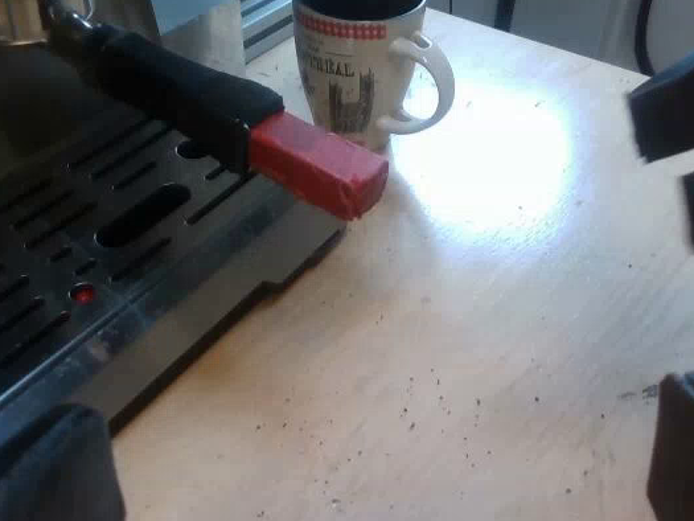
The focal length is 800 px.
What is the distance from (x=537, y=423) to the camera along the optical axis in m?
0.372

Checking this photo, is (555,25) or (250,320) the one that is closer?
(250,320)

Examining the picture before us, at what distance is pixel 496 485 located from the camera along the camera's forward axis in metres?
0.346

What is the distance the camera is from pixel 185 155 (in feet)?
1.431

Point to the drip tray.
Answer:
(42,261)

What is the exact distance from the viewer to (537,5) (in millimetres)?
1216

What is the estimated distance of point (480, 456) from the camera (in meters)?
0.357

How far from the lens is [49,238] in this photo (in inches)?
14.98

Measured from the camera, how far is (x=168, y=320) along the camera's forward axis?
0.360 meters

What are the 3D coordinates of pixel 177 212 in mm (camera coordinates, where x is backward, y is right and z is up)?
(-395, -83, 24)

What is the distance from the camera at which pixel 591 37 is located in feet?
4.051

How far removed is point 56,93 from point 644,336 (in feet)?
1.097

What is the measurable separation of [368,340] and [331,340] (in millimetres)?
19

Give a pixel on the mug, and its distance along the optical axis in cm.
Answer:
(360, 42), 47.3 cm

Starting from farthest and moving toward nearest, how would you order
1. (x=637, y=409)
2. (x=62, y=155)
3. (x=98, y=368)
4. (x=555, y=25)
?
1. (x=555, y=25)
2. (x=62, y=155)
3. (x=637, y=409)
4. (x=98, y=368)

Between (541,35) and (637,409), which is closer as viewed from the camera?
(637,409)

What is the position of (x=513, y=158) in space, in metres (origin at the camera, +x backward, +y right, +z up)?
(-0.535, 0.111, 0.068)

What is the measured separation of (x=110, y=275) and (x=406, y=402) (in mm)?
148

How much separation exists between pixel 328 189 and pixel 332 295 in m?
0.173
